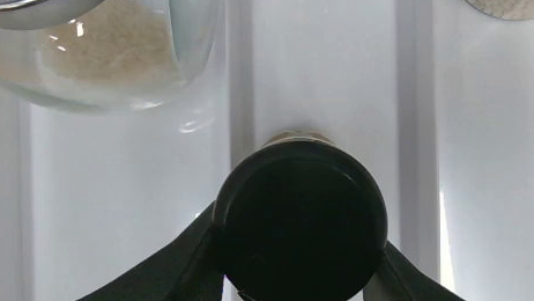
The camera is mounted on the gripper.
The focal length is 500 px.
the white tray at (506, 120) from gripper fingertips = 5.0 inches
